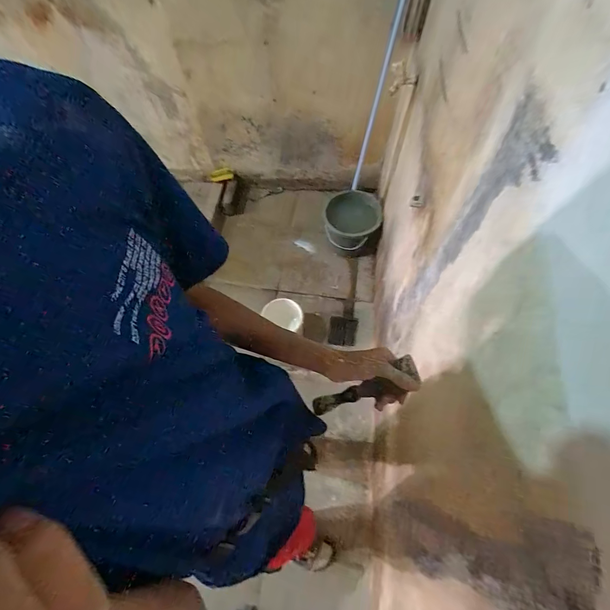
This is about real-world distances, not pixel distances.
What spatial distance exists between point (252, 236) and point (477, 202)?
150.3 centimetres

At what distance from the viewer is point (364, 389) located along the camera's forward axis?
0.525m

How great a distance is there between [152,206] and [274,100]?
5.399ft

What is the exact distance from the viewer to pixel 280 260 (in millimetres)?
1876

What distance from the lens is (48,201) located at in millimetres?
267

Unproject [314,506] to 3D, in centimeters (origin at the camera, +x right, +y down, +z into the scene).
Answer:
(3.6, 76.7, 125.3)

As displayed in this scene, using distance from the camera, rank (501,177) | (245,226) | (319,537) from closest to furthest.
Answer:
(501,177), (319,537), (245,226)

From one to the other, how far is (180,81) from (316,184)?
2.655 feet

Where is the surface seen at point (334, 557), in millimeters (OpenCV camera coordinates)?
(103, 893, 1164)

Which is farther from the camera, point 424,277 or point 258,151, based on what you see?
point 258,151

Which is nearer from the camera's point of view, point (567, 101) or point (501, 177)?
point (567, 101)

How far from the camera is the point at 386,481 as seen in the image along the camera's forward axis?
1.131m

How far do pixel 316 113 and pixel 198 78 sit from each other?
573 millimetres

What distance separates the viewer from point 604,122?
330 mm

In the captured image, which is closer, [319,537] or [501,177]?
[501,177]

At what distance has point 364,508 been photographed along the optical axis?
1218mm

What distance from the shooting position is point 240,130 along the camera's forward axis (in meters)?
1.726

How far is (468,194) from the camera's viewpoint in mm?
629

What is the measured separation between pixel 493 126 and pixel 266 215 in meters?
1.476

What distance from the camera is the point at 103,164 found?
0.256m

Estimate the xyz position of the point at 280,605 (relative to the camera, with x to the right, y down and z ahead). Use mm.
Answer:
(-81, 1003, 1098)

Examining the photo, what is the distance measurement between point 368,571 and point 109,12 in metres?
2.357

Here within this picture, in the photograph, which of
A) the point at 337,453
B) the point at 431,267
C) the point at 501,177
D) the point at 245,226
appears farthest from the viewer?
the point at 245,226
